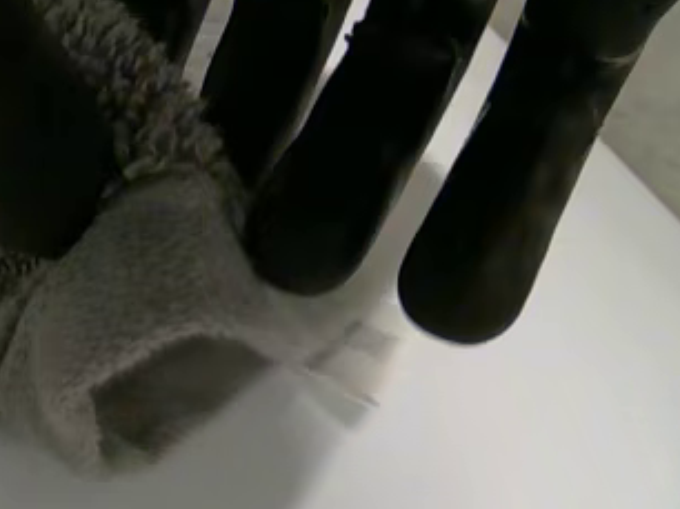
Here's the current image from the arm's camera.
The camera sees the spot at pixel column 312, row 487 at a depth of 6.6 inches.
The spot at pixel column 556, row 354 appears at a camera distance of 11.6 inches.
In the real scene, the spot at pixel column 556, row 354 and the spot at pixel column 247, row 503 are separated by 6.5 inches, point to point.
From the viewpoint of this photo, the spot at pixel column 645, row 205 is 22.6 inches away.
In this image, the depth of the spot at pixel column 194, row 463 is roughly 5.9 inches.
